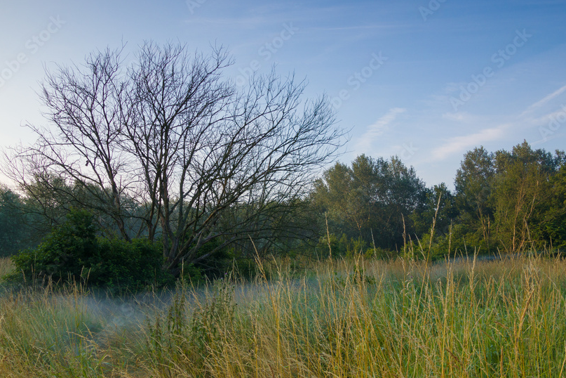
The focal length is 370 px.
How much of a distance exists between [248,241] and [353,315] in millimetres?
9073

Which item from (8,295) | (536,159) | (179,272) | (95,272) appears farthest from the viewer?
(536,159)

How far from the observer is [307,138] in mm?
10831

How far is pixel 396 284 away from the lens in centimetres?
645

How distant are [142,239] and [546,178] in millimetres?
27559

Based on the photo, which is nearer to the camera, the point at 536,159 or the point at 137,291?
the point at 137,291

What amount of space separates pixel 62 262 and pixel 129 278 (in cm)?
139

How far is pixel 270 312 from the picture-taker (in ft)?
13.7

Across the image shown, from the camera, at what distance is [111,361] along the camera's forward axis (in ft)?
13.0

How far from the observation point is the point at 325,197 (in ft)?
113

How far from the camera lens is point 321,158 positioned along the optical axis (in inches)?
428

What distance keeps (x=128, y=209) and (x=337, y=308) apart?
9284 millimetres

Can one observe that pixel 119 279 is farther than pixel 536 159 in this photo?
No

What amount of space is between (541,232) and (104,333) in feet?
58.2

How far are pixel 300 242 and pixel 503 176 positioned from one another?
29.7 metres

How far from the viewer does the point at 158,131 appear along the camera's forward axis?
10.3 meters

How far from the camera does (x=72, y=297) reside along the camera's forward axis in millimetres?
5799

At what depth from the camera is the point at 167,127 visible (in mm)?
10266

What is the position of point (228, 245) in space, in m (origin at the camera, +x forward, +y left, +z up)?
(11.51, 1.68, -1.75)

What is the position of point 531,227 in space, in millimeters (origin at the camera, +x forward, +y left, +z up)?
(16247, -11170, -1753)

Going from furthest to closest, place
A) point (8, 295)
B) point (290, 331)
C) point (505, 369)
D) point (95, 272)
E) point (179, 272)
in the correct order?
point (179, 272)
point (95, 272)
point (8, 295)
point (290, 331)
point (505, 369)

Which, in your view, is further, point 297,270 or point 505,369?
point 297,270

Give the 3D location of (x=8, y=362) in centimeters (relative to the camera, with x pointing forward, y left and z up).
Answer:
(375, 271, -172)
